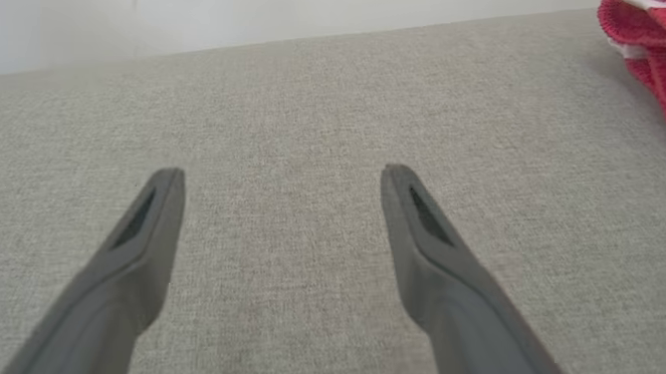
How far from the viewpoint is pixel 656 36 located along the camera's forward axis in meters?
0.257

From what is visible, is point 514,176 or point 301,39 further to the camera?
point 301,39

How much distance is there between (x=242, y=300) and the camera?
0.173 meters

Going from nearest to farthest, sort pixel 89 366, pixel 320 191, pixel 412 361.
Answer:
pixel 89 366, pixel 412 361, pixel 320 191

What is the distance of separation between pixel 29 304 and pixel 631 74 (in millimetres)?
331

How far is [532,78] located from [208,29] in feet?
1.253

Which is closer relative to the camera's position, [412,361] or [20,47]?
[412,361]

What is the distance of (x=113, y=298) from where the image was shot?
7.5 cm

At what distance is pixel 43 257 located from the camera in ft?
0.623

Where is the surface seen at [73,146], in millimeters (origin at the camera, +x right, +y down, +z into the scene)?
(-140, -22, 253)

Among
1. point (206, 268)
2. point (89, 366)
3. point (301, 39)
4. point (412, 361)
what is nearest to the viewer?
point (89, 366)

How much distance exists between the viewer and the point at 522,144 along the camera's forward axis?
240mm

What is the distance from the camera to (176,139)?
253mm

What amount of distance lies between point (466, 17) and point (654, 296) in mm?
467

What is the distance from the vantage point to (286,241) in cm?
19.4

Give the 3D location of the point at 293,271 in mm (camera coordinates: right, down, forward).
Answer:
(-15, 31, 182)

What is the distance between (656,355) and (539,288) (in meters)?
0.038

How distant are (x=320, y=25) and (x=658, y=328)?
1.552 feet

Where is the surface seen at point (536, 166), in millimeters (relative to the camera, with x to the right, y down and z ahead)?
(90, -9, 226)

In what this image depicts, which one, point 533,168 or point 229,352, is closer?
point 229,352

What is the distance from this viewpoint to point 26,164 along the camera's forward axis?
0.241 meters

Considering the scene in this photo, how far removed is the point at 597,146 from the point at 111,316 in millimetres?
231

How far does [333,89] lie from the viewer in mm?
292
